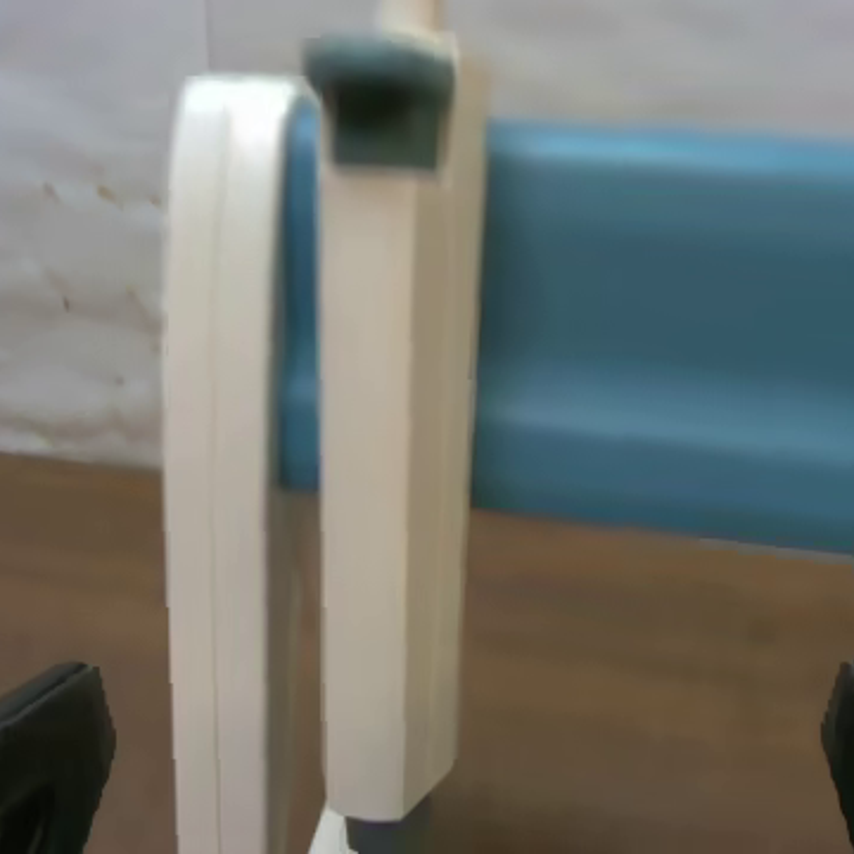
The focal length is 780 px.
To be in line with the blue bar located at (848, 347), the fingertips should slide 6.3 cm right.
